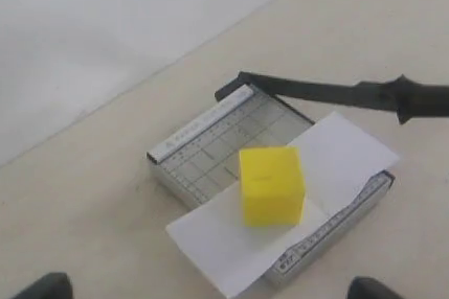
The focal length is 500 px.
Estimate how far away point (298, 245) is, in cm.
53.2
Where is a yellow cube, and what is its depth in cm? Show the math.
Pixel: (272, 179)
Endpoints: (270, 147), (274, 223)
Size in the image = sqrt((274 - 270)^2 + (223 - 147)^2) = 76 px
Physical size: about 8.2 cm
Depth = focal length * physical size / size in the image = 500 * 8.2 / 76 = 53.9 cm
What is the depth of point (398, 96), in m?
0.49
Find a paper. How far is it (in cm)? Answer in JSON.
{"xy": [339, 156], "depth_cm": 59.2}
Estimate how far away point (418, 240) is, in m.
0.57
